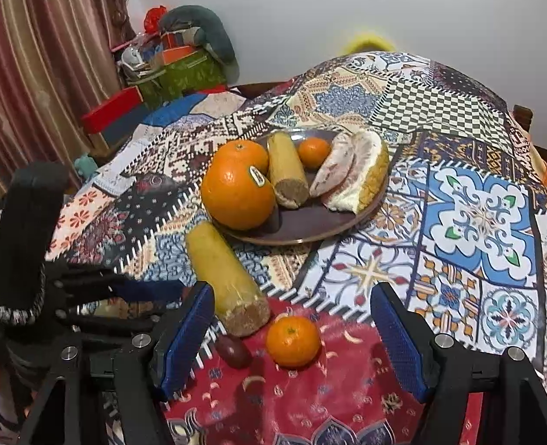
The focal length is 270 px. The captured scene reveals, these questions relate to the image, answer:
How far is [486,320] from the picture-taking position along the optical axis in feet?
0.504

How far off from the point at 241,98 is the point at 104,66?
1225mm

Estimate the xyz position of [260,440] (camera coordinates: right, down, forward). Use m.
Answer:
(-0.010, 0.128, 0.121)

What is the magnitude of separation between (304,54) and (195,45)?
689 millimetres

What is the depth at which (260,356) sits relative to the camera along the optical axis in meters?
0.168

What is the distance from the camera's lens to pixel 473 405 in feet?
0.371

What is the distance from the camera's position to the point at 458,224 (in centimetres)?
20.3

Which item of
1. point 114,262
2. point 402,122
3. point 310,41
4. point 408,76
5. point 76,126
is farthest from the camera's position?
point 76,126

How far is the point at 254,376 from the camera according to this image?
0.156 meters

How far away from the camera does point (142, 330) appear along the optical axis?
13.4 centimetres

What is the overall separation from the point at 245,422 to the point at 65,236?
0.388 m

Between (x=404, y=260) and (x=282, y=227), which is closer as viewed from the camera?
(x=404, y=260)

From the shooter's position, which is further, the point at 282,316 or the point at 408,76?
the point at 408,76

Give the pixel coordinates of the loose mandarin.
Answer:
(293, 340)

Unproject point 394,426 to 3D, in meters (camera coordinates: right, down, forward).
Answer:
(0.070, 0.123, 0.115)

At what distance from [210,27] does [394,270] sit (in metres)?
1.742

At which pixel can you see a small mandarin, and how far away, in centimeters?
(314, 151), 28.6 centimeters

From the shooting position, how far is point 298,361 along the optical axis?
149 millimetres

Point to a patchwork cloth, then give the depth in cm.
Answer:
[482,215], 20.7 cm

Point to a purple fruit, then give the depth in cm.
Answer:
(232, 351), 16.3 cm

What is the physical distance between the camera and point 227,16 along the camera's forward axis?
4.324ft
